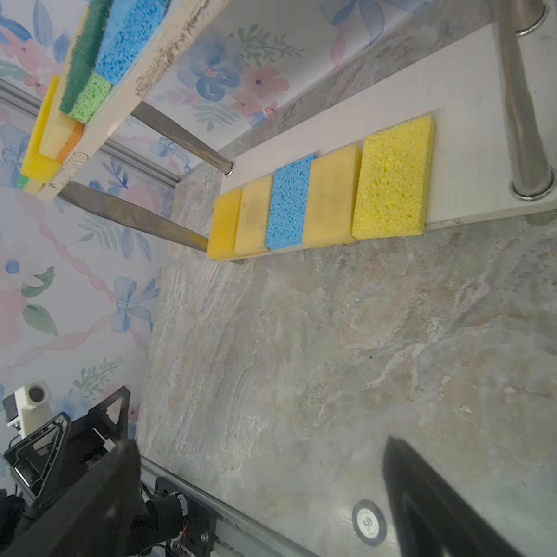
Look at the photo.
(1) Need the vertical delta between the gripper's pointing axis and the blue sponge near (292,177) in gripper coordinates.
Solution: Up 0.5 centimetres.
(2) How far away along the pointing direction is the blue sponge near (292,177) from the gripper fingertips?
A. 87.7 centimetres B. 184.7 centimetres C. 41.6 centimetres
Solution: C
(3) Hey, is the scourer near (397,152) within 10 centimetres of your fingertips right now?
A. No B. Yes
Solution: A
(4) Which way should I jog the tool to line it up with the blue sponge near (292,177), left or right?
A. right B. left
Solution: A
